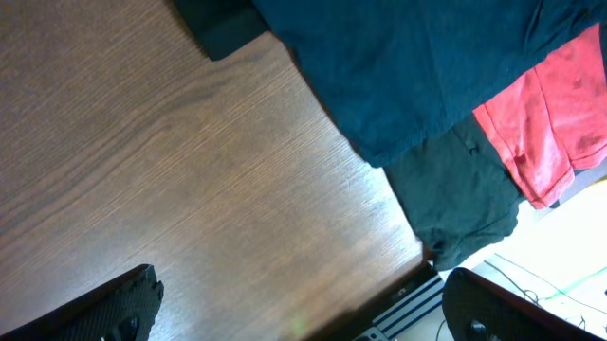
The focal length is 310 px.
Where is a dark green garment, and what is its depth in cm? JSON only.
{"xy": [466, 198], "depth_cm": 34.2}
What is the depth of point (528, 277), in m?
0.44
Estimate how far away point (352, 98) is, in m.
0.27
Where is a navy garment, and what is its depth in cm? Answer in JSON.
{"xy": [408, 65], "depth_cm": 26.1}
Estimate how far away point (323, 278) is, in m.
0.36
